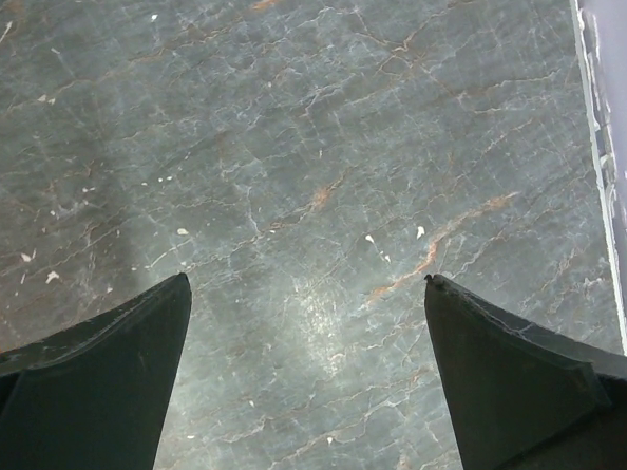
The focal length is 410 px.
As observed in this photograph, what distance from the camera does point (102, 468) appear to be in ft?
0.28

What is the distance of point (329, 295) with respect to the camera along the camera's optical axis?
1.197 ft

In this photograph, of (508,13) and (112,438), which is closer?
(112,438)

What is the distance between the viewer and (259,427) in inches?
14.21

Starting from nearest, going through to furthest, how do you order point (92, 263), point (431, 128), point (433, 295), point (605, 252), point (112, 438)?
point (112, 438), point (433, 295), point (92, 263), point (431, 128), point (605, 252)

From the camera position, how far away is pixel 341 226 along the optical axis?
0.36 meters

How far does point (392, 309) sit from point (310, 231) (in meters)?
0.10

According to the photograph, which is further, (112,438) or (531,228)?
(531,228)

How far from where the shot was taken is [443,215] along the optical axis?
0.38 metres

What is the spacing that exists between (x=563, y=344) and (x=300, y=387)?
307 mm

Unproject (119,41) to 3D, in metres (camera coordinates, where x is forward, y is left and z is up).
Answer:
(0.334, 0.158, 0.157)

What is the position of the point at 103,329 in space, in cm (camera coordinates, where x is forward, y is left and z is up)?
(9.5, 4.9, -2.2)

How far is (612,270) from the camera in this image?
0.40m

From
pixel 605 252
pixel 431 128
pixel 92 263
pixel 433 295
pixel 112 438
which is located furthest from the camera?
pixel 605 252

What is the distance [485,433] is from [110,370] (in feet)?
0.29

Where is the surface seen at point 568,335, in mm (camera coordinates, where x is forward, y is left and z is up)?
(397, -248, -98)

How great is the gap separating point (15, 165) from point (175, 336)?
28.8 cm

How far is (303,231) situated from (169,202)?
0.379 feet

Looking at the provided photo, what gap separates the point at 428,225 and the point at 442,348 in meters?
0.26

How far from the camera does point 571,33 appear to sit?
385 mm

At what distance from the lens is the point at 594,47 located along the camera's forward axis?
42.4 centimetres

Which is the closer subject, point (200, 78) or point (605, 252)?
point (200, 78)

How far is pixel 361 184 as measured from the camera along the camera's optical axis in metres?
0.36
